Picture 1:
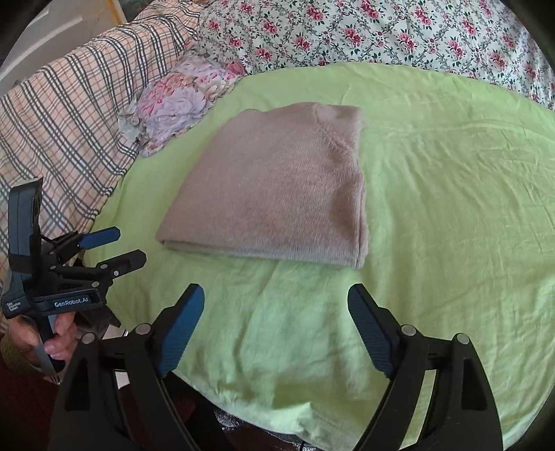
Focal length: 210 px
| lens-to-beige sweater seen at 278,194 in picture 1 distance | 20.4 cm. |
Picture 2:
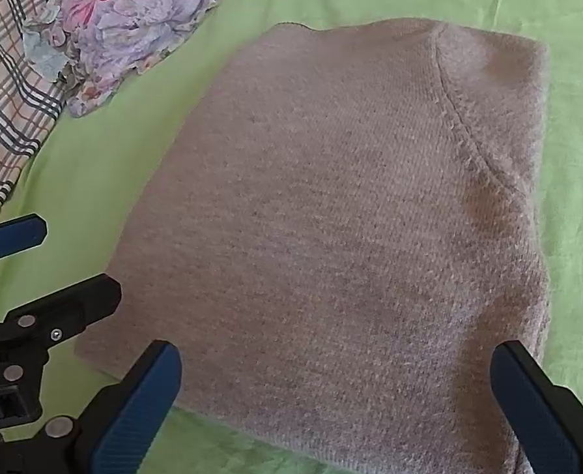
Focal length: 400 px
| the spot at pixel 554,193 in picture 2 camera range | 18.1 cm. |
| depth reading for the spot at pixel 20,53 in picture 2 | 44.6 cm. |
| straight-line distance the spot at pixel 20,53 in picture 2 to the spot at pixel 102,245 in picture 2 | 39.9 cm. |
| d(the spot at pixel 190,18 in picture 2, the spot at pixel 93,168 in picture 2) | 28.2 cm. |
